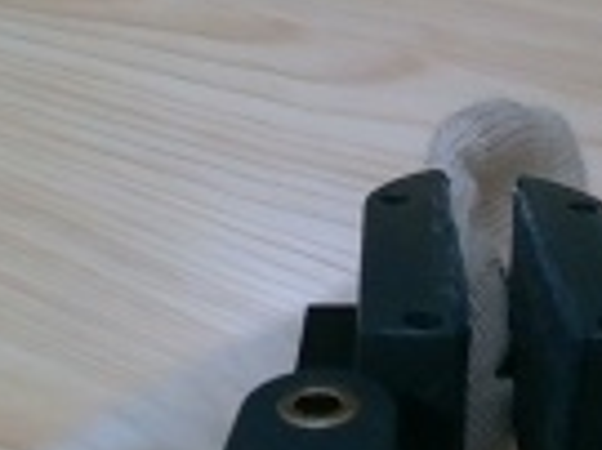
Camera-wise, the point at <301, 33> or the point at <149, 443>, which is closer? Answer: The point at <149, 443>.
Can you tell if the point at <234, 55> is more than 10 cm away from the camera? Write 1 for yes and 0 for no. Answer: 1
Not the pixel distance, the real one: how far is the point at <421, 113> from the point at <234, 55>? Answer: ~4.9 cm.
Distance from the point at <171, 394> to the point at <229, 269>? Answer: ~2.8 cm.
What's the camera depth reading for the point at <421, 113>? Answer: ~21.1 cm.
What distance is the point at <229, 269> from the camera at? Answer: ~19.7 cm.
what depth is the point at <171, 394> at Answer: ~18.3 cm.
